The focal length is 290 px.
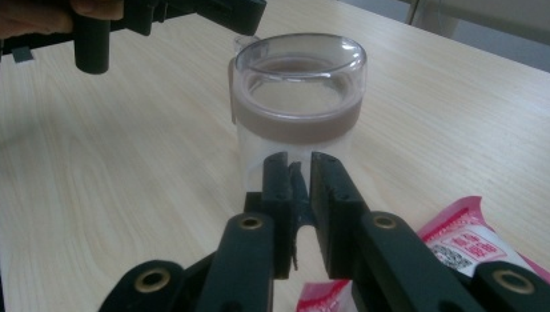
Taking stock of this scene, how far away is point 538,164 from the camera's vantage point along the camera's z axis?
26.2 centimetres

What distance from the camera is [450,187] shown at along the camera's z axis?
241mm

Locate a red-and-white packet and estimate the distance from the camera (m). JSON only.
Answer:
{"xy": [470, 242], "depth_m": 0.164}

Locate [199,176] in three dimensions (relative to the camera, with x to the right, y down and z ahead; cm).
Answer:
(-6.4, 1.7, 24.4)

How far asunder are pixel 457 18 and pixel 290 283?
1.632 metres

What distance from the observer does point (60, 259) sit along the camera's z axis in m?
0.190

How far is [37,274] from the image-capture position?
0.183 meters

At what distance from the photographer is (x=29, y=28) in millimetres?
202

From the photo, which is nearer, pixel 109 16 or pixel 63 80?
pixel 109 16

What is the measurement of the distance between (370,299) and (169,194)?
196 mm

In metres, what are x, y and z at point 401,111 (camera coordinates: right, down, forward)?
(0.138, -0.049, 0.316)

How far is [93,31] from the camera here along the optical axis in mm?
211

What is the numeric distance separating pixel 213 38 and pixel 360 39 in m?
0.228

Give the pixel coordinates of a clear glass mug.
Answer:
(297, 96)

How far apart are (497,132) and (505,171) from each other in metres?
0.057

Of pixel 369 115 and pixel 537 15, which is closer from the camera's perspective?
pixel 369 115

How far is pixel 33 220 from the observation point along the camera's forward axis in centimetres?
21.0

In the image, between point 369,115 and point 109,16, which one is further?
point 369,115

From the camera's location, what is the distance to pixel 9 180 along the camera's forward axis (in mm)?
237
